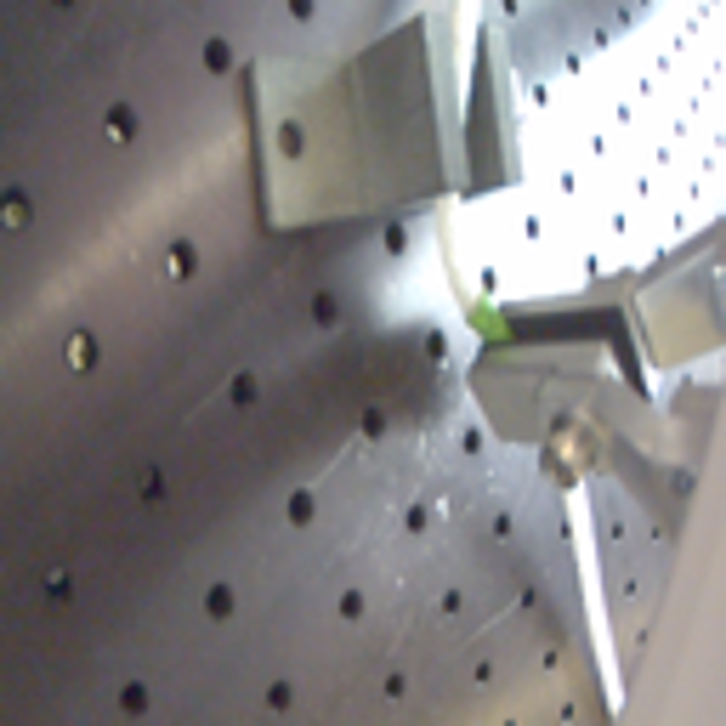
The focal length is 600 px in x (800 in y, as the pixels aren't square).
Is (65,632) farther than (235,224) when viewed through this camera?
No

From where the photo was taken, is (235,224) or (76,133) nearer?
(76,133)

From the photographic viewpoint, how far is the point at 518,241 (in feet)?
0.594

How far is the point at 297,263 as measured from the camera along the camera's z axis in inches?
5.37

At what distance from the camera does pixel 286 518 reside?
0.136 m

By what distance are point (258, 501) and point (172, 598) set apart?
25mm

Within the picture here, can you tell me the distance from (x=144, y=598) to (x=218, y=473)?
0.026 meters

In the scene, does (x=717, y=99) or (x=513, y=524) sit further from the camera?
(x=717, y=99)

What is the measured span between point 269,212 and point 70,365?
4.9cm

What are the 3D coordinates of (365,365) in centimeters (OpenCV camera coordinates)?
(-0.1, 0.0, 14.8)

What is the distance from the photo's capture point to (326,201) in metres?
0.136

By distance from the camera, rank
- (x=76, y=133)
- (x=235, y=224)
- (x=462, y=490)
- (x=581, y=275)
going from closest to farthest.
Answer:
(x=76, y=133)
(x=235, y=224)
(x=462, y=490)
(x=581, y=275)

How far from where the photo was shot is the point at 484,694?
0.584 feet

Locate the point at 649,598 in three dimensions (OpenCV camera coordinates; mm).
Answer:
(127, 79, 242)

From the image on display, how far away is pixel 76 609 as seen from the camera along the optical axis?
0.354 ft

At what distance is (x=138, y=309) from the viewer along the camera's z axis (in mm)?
115

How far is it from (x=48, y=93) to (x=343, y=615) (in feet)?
0.388

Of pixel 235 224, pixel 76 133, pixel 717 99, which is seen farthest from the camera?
pixel 717 99

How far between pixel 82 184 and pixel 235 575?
71mm

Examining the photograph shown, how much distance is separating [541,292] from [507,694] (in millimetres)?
101

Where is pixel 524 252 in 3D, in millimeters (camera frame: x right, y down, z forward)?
(49, -27, 183)

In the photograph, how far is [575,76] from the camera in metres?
0.200

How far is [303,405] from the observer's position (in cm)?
13.8
